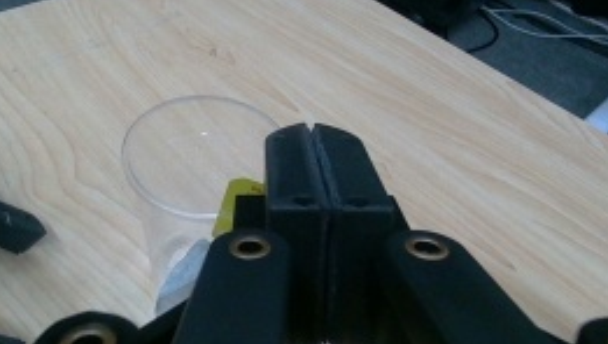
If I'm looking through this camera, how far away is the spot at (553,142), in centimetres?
Roughly 41.4 centimetres

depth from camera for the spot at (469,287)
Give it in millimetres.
Roughly 67 millimetres

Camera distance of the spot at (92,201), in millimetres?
Roughly 289 millimetres

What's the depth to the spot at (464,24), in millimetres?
Roughly 1772 millimetres

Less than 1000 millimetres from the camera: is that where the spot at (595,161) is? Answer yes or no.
Yes

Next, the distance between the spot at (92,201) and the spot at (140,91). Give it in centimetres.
Roughly 10.5 centimetres

